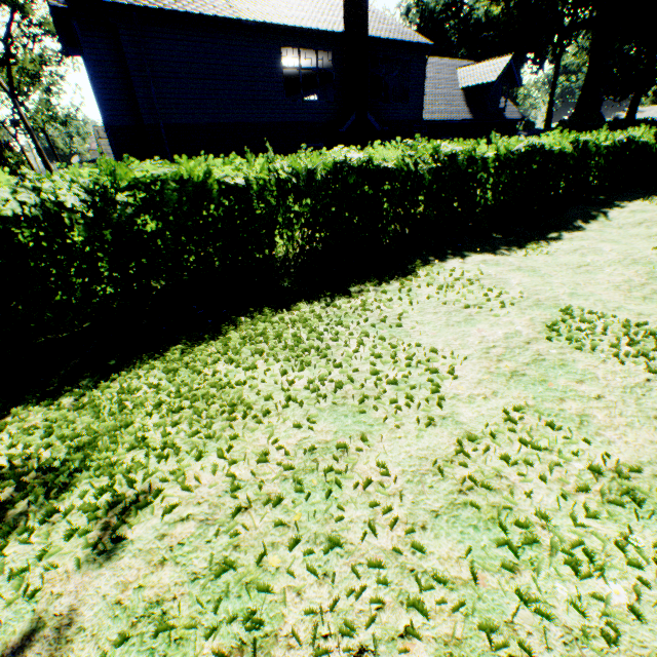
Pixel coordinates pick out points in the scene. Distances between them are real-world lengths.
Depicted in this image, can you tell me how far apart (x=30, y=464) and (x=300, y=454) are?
265 cm

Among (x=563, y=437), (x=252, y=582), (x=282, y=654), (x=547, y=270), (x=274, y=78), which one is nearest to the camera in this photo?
(x=282, y=654)

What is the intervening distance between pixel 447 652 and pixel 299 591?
0.90 metres

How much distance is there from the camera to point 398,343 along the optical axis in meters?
4.55

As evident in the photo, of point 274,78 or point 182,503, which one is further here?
point 274,78

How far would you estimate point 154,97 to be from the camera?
12.5 m

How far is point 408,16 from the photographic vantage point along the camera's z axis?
186 ft

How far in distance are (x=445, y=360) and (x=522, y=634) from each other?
2.73 meters

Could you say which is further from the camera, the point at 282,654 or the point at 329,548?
the point at 329,548

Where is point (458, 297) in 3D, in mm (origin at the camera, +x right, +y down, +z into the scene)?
(2312, -557, 5848)

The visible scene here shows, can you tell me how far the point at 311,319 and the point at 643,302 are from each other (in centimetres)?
568

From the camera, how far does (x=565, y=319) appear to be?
480 centimetres

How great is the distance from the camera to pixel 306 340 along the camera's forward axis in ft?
15.9

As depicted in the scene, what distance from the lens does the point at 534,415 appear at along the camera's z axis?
3312mm

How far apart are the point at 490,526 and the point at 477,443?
0.77 meters

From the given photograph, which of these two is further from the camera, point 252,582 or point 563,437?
point 563,437

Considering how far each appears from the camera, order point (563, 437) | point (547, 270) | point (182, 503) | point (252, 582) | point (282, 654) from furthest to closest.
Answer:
point (547, 270)
point (563, 437)
point (182, 503)
point (252, 582)
point (282, 654)

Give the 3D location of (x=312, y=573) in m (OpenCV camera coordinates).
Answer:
(-0.11, 1.64, 2.20)

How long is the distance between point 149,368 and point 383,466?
11.2 ft

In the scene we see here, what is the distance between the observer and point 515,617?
6.35ft

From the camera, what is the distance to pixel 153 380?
4.31 metres

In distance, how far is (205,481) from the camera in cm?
290

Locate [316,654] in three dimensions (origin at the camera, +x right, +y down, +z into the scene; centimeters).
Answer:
(-7, 182, 184)
